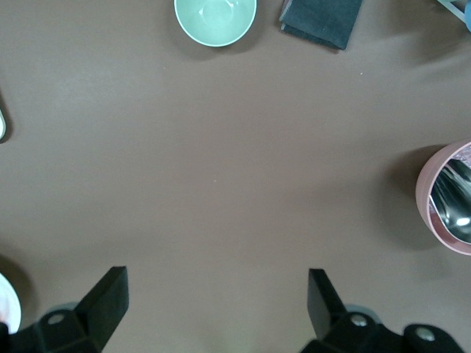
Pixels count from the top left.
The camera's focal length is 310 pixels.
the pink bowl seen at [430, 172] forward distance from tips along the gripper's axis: 32.0 centimetres
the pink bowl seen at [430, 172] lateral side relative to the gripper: Right
